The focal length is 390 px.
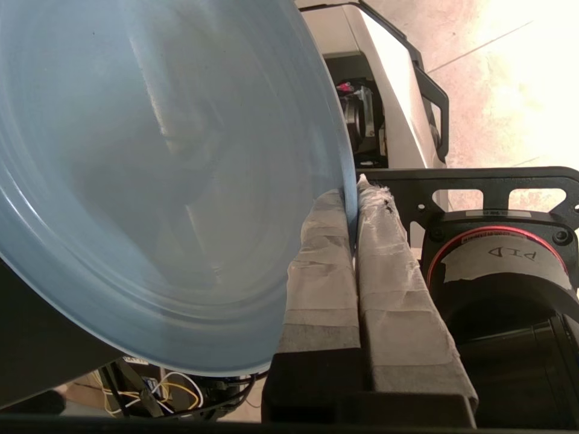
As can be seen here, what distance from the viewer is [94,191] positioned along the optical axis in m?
0.211

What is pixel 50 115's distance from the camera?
0.191m

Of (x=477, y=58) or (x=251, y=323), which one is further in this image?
(x=477, y=58)

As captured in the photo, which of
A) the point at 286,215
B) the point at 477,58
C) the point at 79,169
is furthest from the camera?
the point at 477,58

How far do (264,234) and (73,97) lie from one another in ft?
0.361

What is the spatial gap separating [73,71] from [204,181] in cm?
7.5

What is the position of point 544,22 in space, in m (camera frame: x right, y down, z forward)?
(0.585, -0.449, 0.836)

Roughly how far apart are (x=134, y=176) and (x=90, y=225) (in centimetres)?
3.9

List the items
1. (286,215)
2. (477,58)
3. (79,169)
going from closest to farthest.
1. (286,215)
2. (79,169)
3. (477,58)

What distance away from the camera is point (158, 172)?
0.202 m

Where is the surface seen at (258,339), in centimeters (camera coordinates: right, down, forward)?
(-1.5, 6.0, 19.0)

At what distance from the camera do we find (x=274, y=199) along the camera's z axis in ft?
0.569

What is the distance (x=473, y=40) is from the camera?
903 mm

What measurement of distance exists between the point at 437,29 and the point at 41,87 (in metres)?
0.967

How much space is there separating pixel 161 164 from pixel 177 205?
0.022 meters

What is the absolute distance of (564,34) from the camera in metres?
0.833

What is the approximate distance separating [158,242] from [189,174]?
4.6cm

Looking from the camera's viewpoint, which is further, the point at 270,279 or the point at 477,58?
the point at 477,58

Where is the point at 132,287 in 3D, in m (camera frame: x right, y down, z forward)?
(-0.087, 0.039, 0.221)

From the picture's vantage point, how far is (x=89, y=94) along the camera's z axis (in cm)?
18.7

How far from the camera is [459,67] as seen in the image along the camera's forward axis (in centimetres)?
94.1

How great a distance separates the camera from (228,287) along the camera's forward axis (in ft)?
0.675
